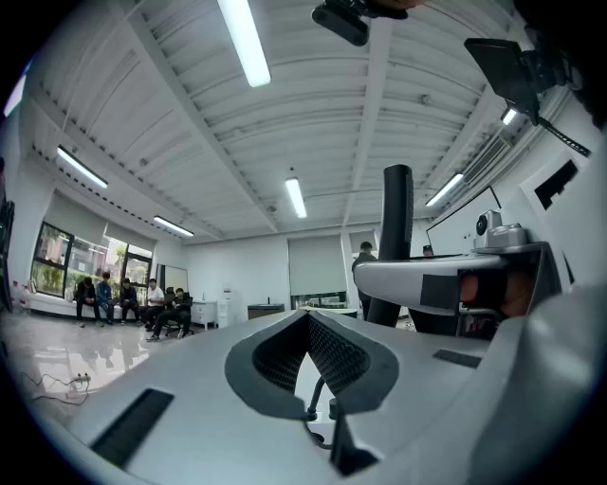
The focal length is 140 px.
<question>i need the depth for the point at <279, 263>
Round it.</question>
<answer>13 ft</answer>
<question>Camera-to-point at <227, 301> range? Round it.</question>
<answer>10 ft</answer>
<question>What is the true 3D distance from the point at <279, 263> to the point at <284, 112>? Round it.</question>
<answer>11 ft</answer>
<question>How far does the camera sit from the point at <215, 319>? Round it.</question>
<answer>11 ft</answer>
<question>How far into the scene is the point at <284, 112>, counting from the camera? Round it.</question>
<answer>4 ft</answer>
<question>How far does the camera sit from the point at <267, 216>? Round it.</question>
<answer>10 ft</answer>
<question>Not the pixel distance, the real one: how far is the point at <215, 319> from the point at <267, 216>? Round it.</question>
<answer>11 ft</answer>
